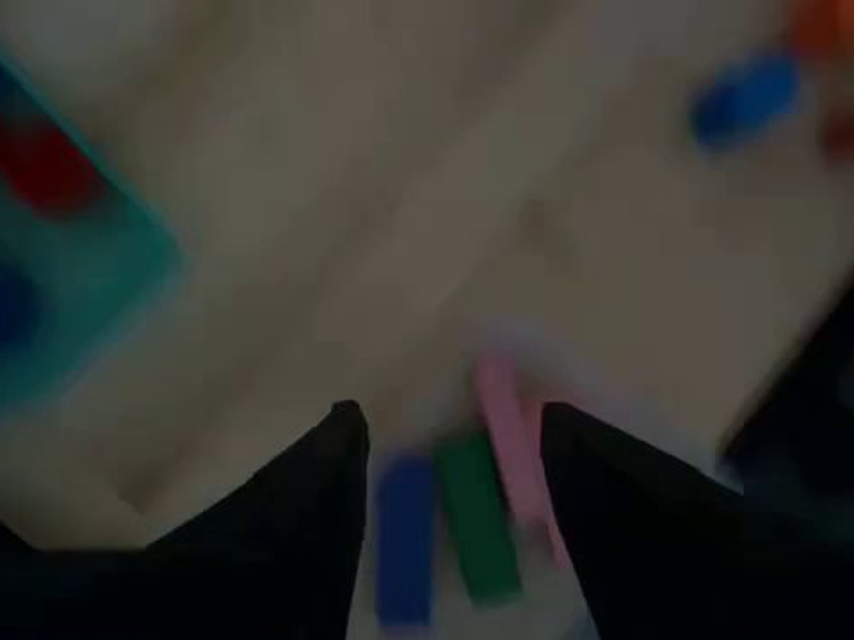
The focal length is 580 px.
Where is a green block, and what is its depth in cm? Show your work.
Location: (463, 454)
Opposite edges: (458, 438), (496, 601)
Size in pixels = sqrt((496 - 458)^2 + (601 - 438)^2) = 167 px
Actual size: about 7.5 cm
Distance from the camera = focal length * actual size / size in pixels = 580 * 7.5 / 167 = 26.0 cm
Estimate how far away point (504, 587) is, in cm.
25.9
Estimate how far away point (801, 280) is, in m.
0.289
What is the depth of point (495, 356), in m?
0.280
